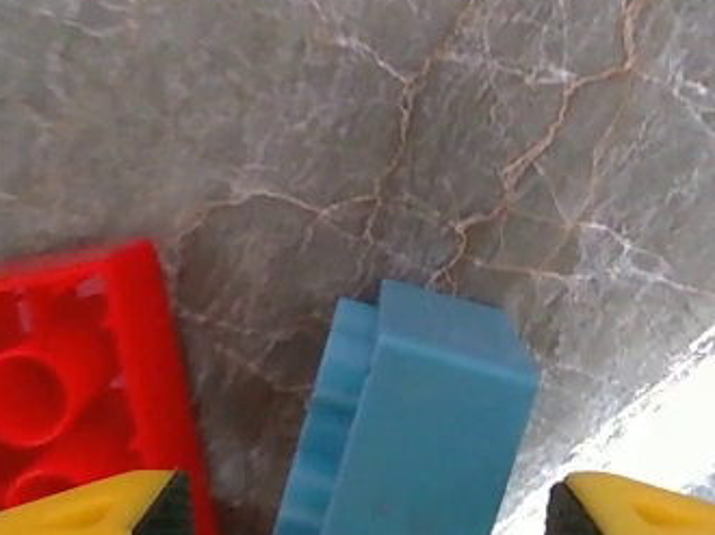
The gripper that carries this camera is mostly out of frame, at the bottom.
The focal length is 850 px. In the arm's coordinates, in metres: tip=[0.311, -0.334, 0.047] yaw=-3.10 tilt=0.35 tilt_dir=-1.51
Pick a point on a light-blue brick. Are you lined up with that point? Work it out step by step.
Light-blue brick: at (401, 475)
Spot straight below the gripper: (369, 491)
Offset right in the picture ~ 0.003 m
Offset up in the picture ~ 0.003 m
Picture right, in the arm's axes = (cos(yaw), sin(yaw)) = (cos(-3.10), sin(-3.10)) = (-0.999, -0.042)
Picture up, in the arm's axes = (-sin(yaw), cos(yaw)) = (0.042, -0.999)
Move = offset right * picture right + offset up * picture up = 0.003 * (-0.999, -0.042) + 0.003 * (0.042, -0.999) = (-0.003, -0.003) m
Goal = tip + move = (0.311, -0.334) + (-0.003, -0.003) = (0.308, -0.337) m
Length of the move = sqrt((-0.003)**2 + (-0.003)**2) = 0.004 m
Lined up (within 0.02 m)? 0.004 < 0.02, so yes
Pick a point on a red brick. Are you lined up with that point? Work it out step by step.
Red brick: at (55, 399)
Spot straight below the gripper: (369, 491)
Offset right in the picture ~ -0.042 m
Offset up in the picture ~ 0.007 m
Picture right, in the arm's axes = (cos(yaw), sin(yaw)) = (cos(-3.10), sin(-3.10)) = (-0.999, -0.042)
Picture up, in the arm's axes = (-sin(yaw), cos(yaw)) = (0.042, -0.999)
Move = offset right * picture right + offset up * picture up = -0.042 * (-0.999, -0.042) + 0.007 * (0.042, -0.999) = (0.042, -0.005) m
Goal = tip + move = (0.311, -0.334) + (0.042, -0.005) = (0.353, -0.339) m
Length of the move = sqrt(0.042**2 + (-0.005)**2) = 0.042 m
Lined up (within 0.02 m)? 0.042 >= 0.02, so no
